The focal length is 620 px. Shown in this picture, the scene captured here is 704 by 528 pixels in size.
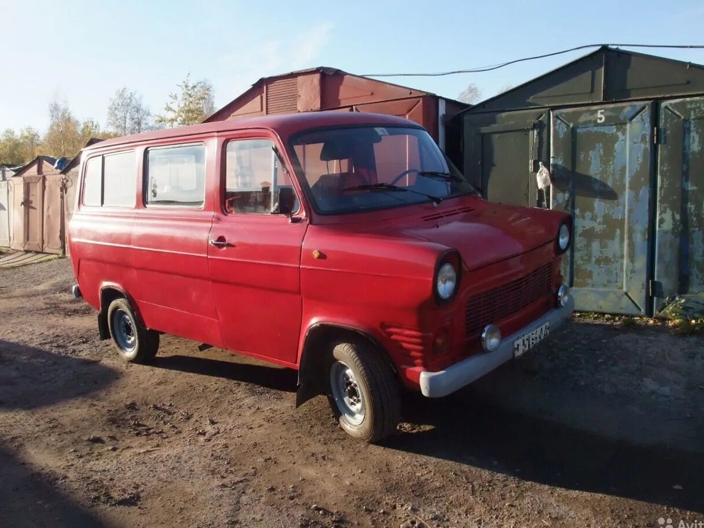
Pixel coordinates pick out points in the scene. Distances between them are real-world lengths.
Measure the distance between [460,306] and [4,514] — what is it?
9.01ft

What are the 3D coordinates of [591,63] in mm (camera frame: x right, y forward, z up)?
(2534, 6590, 2116)

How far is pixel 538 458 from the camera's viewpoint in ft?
12.3

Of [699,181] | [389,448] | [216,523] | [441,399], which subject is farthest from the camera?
[699,181]

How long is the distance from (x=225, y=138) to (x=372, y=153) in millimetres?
1090

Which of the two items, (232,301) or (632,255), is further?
(632,255)

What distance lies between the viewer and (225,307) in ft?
15.0

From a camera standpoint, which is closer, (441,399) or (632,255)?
(441,399)

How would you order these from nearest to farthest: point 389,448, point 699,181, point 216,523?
point 216,523 → point 389,448 → point 699,181

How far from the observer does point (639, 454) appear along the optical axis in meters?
3.75

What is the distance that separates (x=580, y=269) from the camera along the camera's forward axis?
6631 millimetres

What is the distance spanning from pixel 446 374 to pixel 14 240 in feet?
52.6

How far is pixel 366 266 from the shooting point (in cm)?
360

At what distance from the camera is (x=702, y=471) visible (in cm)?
352

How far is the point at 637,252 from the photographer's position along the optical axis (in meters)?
6.27

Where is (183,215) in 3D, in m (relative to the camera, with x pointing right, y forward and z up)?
(-1.32, 4.88, 0.38)

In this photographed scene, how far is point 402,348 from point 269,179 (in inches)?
60.7

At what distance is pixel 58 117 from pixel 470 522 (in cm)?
5498

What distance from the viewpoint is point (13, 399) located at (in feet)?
17.1

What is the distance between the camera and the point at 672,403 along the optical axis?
4.49 m

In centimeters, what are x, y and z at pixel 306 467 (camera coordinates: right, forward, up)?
(-28, 379, -124)

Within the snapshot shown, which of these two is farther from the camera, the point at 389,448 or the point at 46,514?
the point at 389,448

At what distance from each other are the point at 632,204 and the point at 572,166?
0.72m
